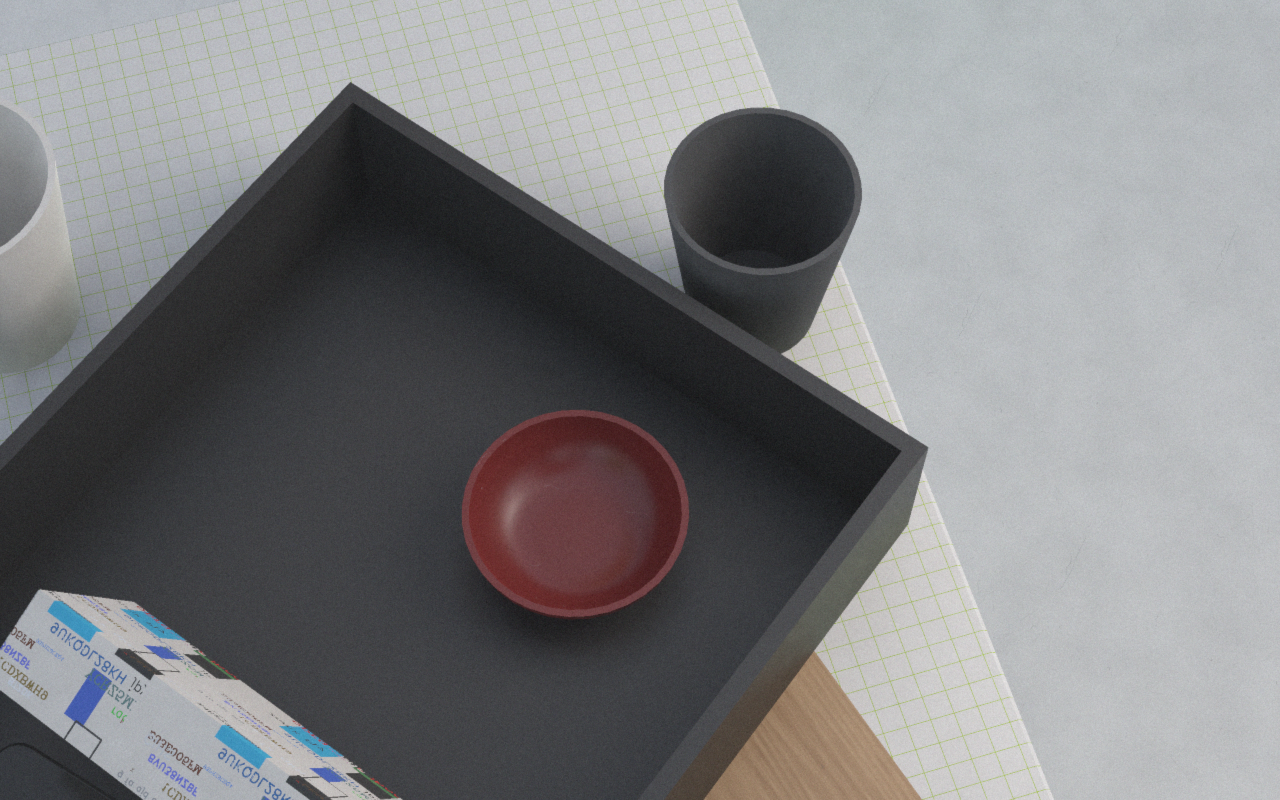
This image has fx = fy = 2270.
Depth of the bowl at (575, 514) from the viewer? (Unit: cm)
97 centimeters

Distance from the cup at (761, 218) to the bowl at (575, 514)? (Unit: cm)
16 centimeters

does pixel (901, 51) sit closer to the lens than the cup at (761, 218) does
No

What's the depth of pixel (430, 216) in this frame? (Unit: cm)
103 centimeters

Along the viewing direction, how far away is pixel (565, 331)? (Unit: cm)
102 centimeters

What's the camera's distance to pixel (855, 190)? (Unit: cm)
94 centimeters

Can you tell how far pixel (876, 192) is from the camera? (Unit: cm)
202 centimeters

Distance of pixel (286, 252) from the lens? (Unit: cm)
101 centimeters

